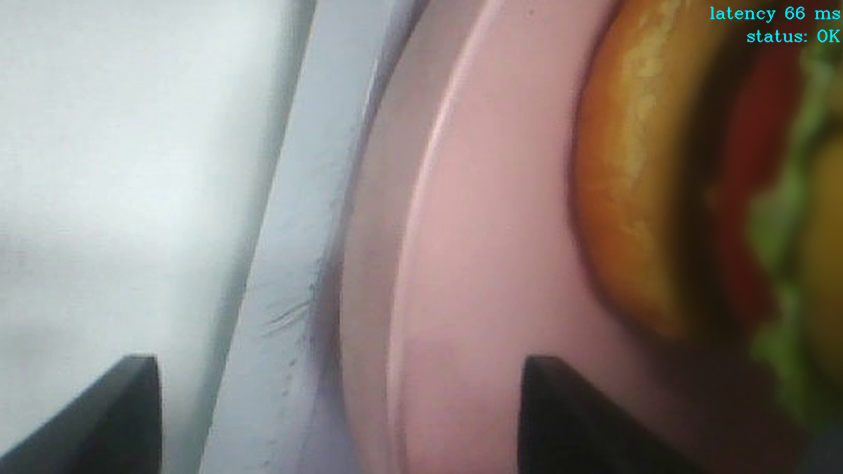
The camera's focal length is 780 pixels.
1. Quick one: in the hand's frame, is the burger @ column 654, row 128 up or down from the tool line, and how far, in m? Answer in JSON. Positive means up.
{"up_m": 0.020}
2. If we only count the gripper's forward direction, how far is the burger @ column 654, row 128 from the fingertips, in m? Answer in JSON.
{"estimate_m": 0.089}
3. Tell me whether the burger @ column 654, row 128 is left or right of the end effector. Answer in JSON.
{"estimate": "right"}
